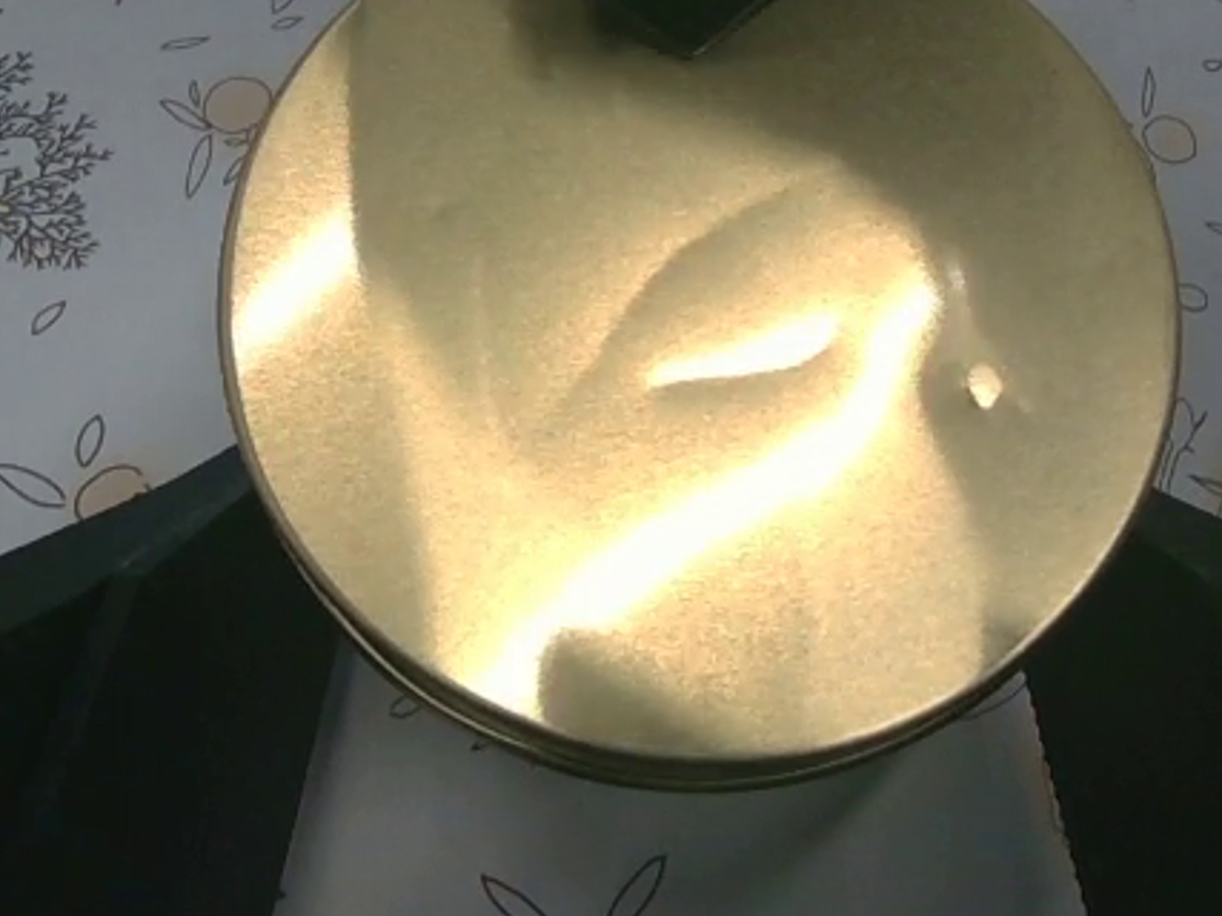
Q: From this photo, how wide is the round gold tin @ column 699, row 327?
A: Around 7.7 centimetres
